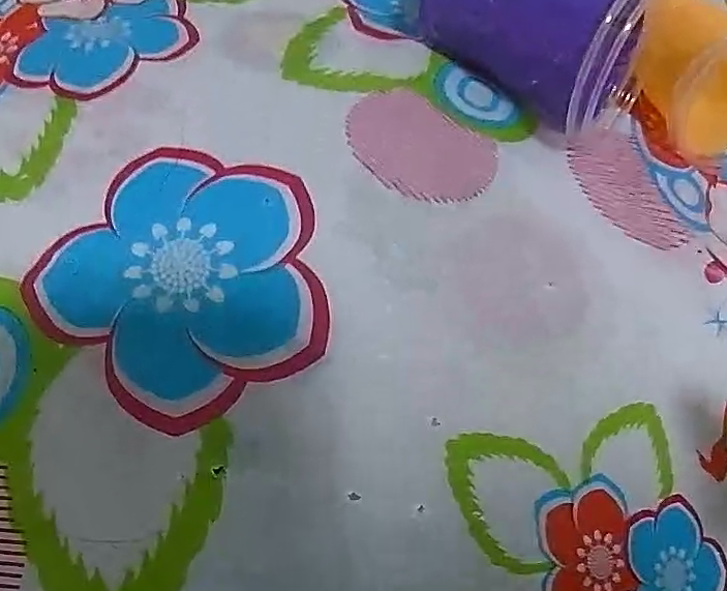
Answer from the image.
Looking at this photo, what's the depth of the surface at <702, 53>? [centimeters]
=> approx. 21.9 centimeters
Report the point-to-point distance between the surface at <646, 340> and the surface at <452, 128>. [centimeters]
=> approx. 10.1 centimeters
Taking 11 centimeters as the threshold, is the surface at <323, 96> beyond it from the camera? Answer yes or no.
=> yes
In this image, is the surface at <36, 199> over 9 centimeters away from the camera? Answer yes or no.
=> yes
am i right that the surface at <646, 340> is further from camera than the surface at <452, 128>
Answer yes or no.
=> no
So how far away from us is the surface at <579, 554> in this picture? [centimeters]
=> approx. 15.5 centimeters
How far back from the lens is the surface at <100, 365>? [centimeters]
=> approx. 15.7 centimeters
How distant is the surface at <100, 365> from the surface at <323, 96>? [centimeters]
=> approx. 12.7 centimeters
